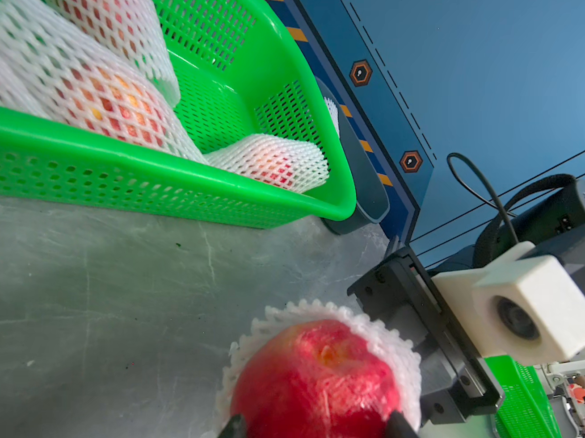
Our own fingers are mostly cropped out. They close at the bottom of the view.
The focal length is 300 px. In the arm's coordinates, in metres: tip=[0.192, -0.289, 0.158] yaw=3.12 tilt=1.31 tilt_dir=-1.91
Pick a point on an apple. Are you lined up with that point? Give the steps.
Apple: pixel (313, 414)
Where the gripper would land if lowered straight down: (319, 428)
Gap right in the picture: about -0.013 m
Gap up in the picture: about 0.001 m
Picture right, in the arm's axes = (cos(yaw), sin(yaw)) = (cos(3.12), sin(3.12)) = (-1.000, 0.022)
Picture up, in the arm's axes = (-sin(yaw), cos(yaw)) = (-0.022, -1.000)
Move = gap right * picture right + gap up * picture up = -0.013 * (-1.000, 0.022) + 0.001 * (-0.022, -1.000) = (0.013, -0.001) m
Target = tip + move = (0.192, -0.289) + (0.013, -0.001) = (0.205, -0.290) m
Distance to move = sqrt(0.013^2 + (-0.001)^2) = 0.013 m
Lined up (within 0.02 m)? 0.013 < 0.02, so yes
